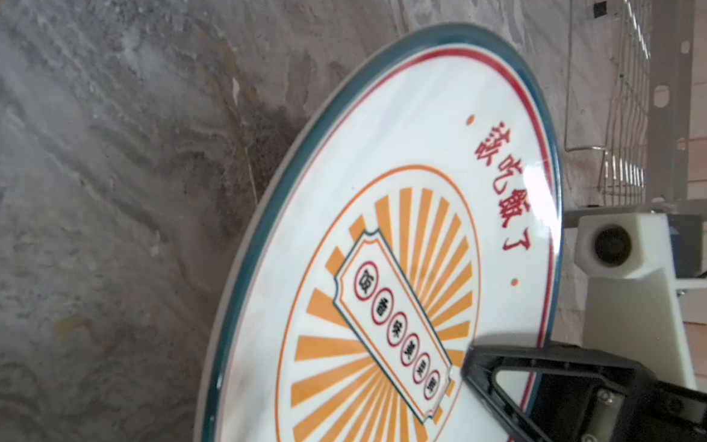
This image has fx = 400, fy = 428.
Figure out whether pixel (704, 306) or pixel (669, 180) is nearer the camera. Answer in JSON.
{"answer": "pixel (669, 180)"}

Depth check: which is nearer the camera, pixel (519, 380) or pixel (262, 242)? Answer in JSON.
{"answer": "pixel (262, 242)"}

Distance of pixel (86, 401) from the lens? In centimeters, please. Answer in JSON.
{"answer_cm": 8.4}

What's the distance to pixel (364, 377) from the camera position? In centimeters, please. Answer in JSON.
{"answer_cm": 14.4}

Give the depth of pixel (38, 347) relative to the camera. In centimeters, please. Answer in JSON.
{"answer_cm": 7.6}

